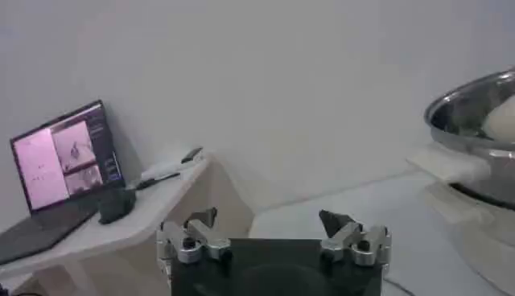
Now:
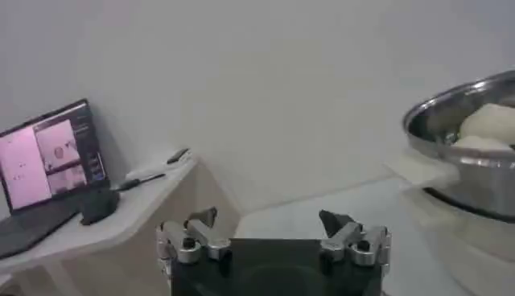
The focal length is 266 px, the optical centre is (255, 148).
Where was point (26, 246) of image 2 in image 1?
[48, 245]
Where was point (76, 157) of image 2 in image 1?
[92, 157]
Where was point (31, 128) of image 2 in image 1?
[49, 129]
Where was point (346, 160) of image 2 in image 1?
[362, 156]
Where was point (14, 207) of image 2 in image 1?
[34, 207]
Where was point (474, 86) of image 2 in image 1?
[500, 77]
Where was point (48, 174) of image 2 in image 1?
[66, 174]
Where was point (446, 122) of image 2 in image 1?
[470, 115]
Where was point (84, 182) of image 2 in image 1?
[100, 182]
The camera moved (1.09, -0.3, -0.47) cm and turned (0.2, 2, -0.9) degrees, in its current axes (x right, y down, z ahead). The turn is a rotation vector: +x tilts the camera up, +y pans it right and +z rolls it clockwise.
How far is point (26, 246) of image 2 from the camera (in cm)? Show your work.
Same point in image 1: (48, 245)
Lens distortion: small
Without the rotation = (48, 245) rotated by (-0.2, -2, 0.9) degrees = (31, 245)
Parallax in x = 31 - 26 = 5 px, too small to triangulate
Estimated depth ≈ 48.6 cm
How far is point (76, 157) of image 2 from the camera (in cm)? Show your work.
Same point in image 1: (92, 157)
Lens distortion: small
Without the rotation = (92, 157) rotated by (-0.2, -2, 0.9) degrees = (79, 155)
Parallax in x = 79 - 76 = 3 px, too small to triangulate
Estimated depth ≈ 72.2 cm
